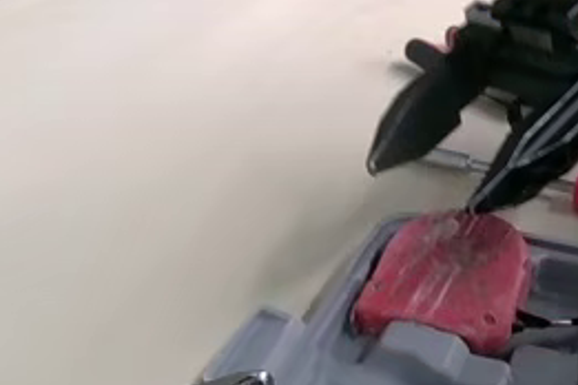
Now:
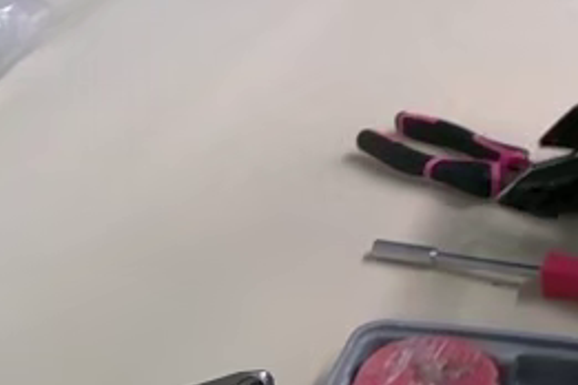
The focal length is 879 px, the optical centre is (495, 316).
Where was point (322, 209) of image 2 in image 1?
[364, 110]
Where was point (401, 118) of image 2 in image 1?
[452, 32]
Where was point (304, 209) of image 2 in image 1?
[346, 108]
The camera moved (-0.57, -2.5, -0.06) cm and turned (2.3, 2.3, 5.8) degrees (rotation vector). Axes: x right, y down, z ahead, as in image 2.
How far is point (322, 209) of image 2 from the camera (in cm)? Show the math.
Match in image 1: (364, 110)
Lens distortion: small
Corrected for the turn = (364, 110) rotated by (-2.3, -2.3, -5.8) degrees = (311, 161)
Shift in y = 161 - 209 = -48 px
Pixels from centre = 161 - 316 = -155 px
Depth = (focal length * move down - pixels from centre * move ahead) / shift = (879 * (-2.5) - (-155) * (-0.06)) / (-48) = (-2197.5 - 9.3) / (-48) = -2206.8 / (-48) = 46.0 cm
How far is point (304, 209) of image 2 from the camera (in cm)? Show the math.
Match in image 1: (346, 108)
Lens distortion: small
Corrected for the turn = (346, 108) rotated by (-2.3, -2.3, -5.8) degrees = (292, 161)
Shift in y = 161 - 209 = -48 px
Pixels from centre = 161 - 316 = -155 px
Depth = (focal length * move down - pixels from centre * move ahead) / shift = (879 * (-2.5) - (-155) * (-0.06)) / (-48) = (-2197.5 - 9.3) / (-48) = -2206.8 / (-48) = 46.0 cm
